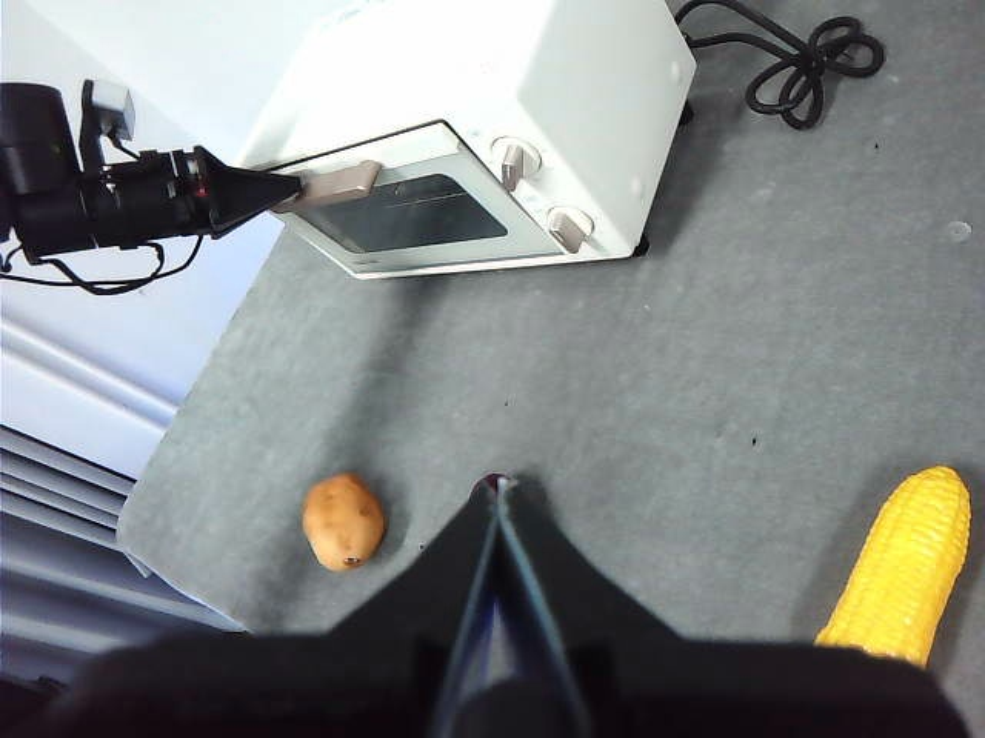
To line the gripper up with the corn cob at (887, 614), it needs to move 17.8 centimeters to the right.
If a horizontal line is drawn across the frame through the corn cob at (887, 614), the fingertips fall above it.
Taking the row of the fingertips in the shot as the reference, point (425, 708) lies below it.
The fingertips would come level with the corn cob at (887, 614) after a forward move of 14.5 centimeters.
